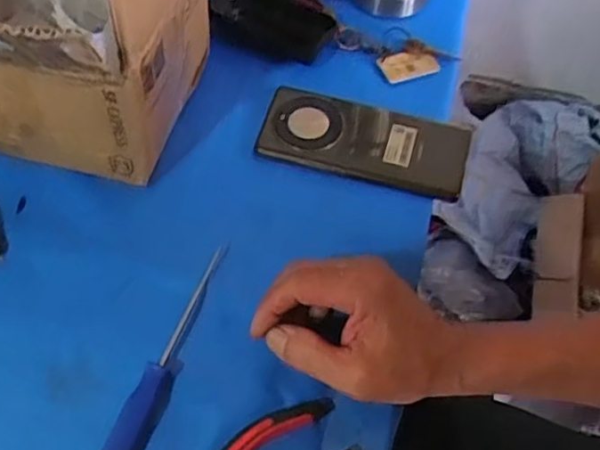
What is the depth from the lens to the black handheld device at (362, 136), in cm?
51.6
